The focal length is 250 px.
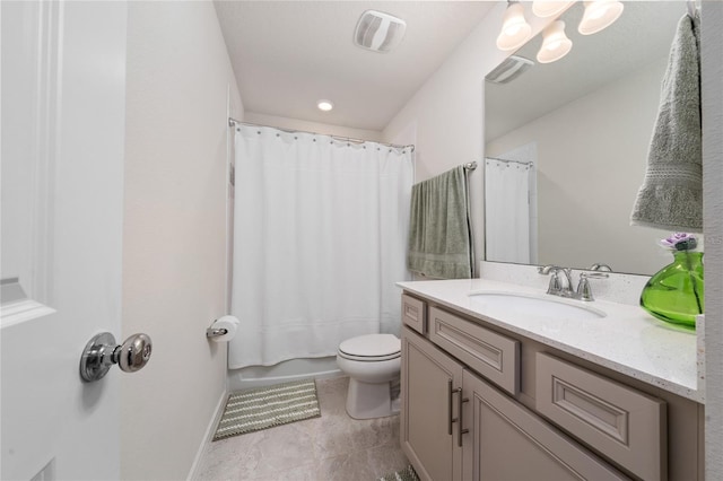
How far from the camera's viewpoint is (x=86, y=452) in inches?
12.4

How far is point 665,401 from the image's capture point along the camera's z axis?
1.27ft

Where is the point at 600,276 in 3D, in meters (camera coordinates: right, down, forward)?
(0.85, 0.13, 0.89)

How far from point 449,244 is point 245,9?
172cm

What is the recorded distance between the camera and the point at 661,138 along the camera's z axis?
50 cm

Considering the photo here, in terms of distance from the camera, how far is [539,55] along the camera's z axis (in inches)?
43.9

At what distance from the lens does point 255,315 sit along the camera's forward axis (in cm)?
177

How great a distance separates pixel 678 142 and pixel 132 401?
135 cm

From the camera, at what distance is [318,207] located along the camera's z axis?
1.93 meters

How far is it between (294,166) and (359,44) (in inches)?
34.9

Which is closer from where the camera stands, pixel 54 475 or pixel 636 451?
pixel 54 475

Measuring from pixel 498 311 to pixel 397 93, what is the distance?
193cm

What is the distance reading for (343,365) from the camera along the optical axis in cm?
146

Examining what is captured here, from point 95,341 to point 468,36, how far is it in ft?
6.65

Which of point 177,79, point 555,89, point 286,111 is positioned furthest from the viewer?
point 286,111

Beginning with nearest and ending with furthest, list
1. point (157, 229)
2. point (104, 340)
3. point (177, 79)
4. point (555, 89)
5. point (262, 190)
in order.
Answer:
1. point (104, 340)
2. point (157, 229)
3. point (177, 79)
4. point (555, 89)
5. point (262, 190)

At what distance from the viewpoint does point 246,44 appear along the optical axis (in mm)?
1578

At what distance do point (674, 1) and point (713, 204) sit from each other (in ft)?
3.19

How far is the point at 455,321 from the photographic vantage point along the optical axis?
815mm

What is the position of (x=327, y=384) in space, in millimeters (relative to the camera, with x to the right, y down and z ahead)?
(-254, 1061, 1845)

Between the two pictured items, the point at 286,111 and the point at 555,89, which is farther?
the point at 286,111

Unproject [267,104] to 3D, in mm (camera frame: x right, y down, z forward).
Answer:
(-844, -1218, 2240)
